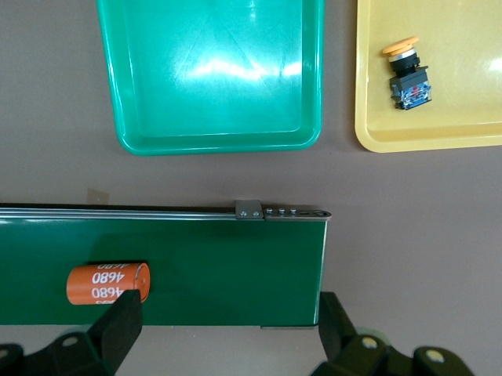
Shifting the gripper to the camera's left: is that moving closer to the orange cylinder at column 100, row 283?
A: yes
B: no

A

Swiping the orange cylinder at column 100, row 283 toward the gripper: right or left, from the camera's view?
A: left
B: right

B

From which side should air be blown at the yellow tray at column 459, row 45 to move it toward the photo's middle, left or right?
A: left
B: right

B

